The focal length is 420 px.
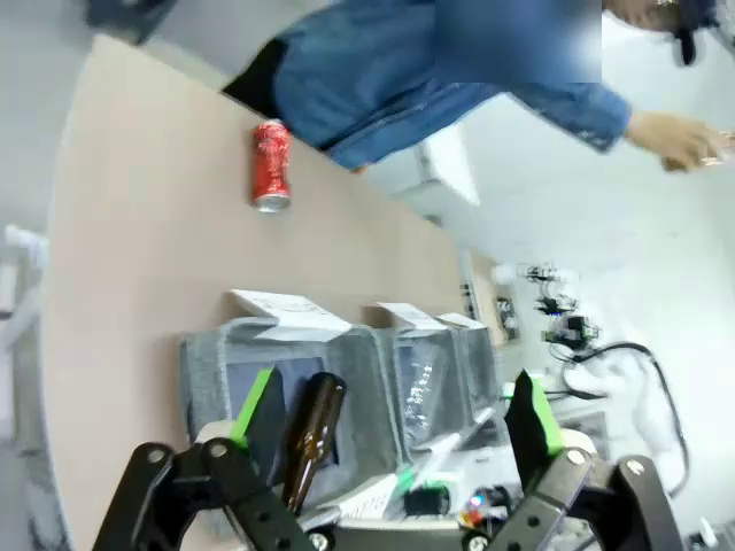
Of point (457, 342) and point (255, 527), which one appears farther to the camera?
point (457, 342)

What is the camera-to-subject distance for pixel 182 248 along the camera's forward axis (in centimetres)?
44.6

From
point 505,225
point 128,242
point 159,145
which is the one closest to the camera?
point 128,242

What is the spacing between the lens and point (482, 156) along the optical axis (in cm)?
307.2

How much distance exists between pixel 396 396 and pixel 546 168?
3170mm

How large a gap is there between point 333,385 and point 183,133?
386mm

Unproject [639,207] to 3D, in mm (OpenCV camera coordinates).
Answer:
(2238, -613, 2892)

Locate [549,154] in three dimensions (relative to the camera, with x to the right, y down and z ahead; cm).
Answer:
(144.6, -101.1, 299.3)

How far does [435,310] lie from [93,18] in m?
1.74

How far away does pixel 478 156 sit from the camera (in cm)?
307.0

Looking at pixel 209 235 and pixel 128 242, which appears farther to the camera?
pixel 209 235

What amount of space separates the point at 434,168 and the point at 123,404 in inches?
54.21

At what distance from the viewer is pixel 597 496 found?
0.290 ft

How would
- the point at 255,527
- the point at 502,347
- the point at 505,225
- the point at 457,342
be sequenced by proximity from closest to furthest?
the point at 255,527 → the point at 457,342 → the point at 502,347 → the point at 505,225

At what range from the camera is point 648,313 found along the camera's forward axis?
2846 millimetres

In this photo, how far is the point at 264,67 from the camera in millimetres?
719

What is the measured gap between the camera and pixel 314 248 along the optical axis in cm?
67.5

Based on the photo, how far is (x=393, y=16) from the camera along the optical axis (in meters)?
0.61

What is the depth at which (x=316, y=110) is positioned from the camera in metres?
0.76

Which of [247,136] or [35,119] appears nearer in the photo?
[247,136]

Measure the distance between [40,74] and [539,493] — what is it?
5.530 ft

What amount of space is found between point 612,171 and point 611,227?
1.584 feet

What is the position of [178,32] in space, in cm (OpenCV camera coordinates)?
(-91.5, -120.5, 161.8)
